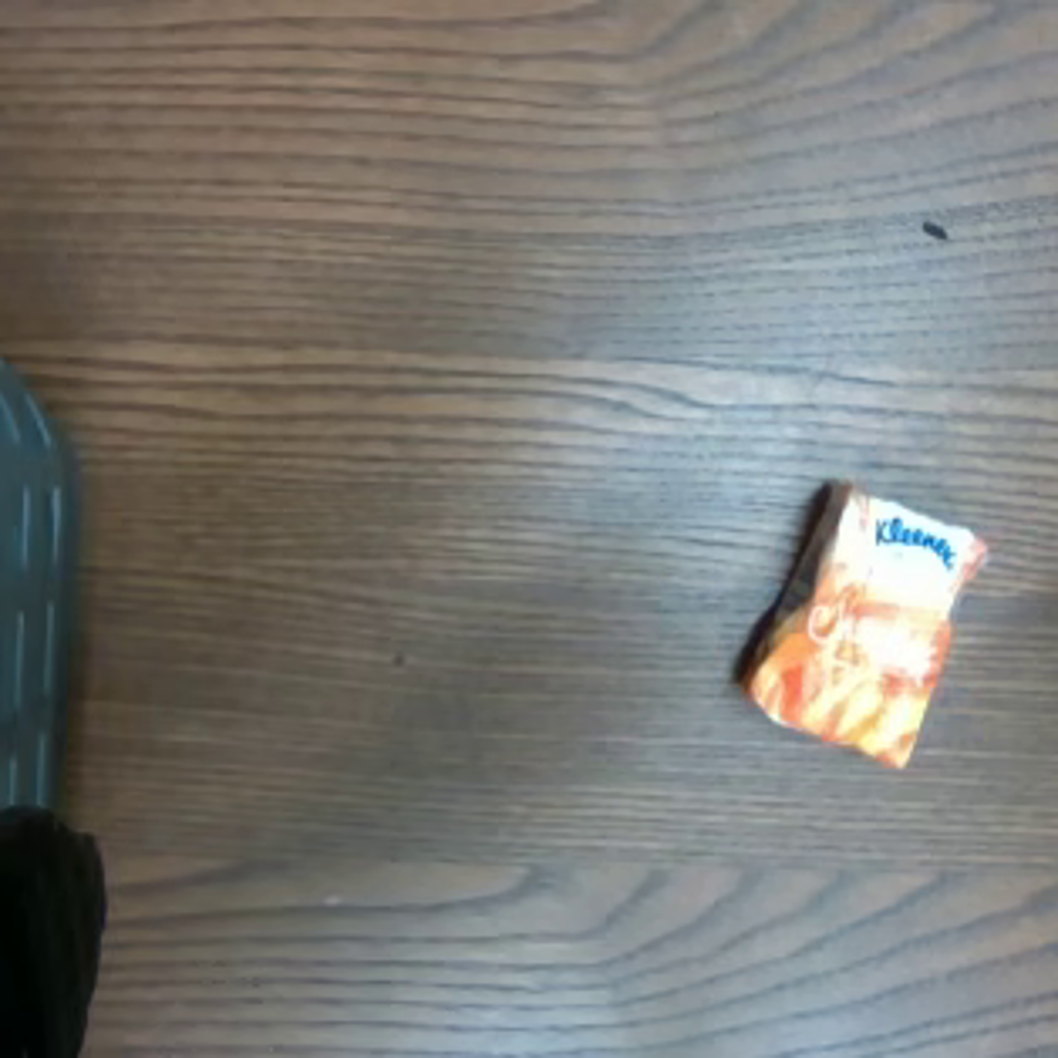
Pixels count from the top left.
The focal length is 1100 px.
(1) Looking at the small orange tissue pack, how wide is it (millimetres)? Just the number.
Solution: 50
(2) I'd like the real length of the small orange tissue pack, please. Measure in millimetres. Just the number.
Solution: 73
